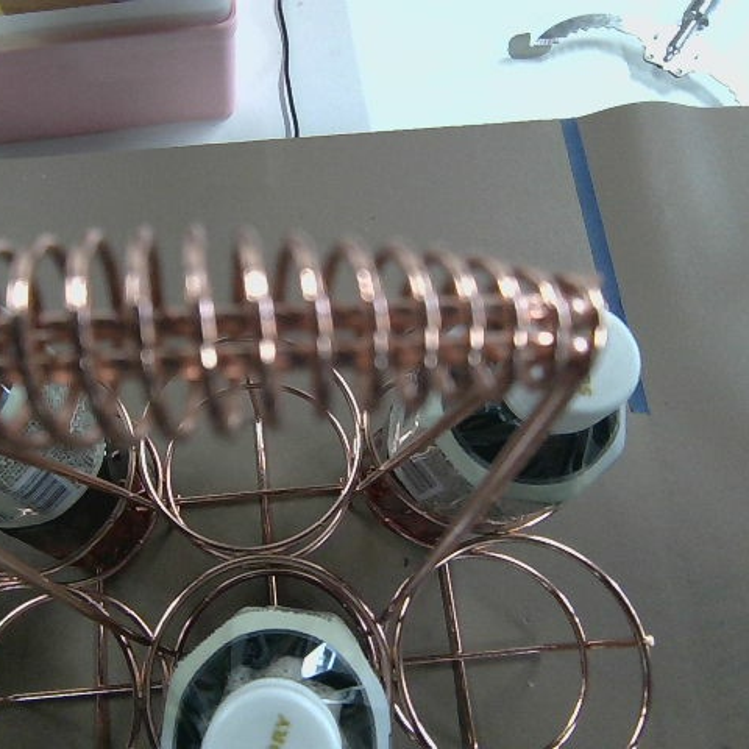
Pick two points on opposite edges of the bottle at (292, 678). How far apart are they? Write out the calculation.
Actual size ≈ 5.4 cm
Edges: (172, 678), (376, 678)
Size in pixels = 376 - 172 = 204 px
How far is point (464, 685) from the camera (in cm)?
34.9
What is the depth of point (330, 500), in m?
0.384
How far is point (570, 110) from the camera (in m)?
0.583
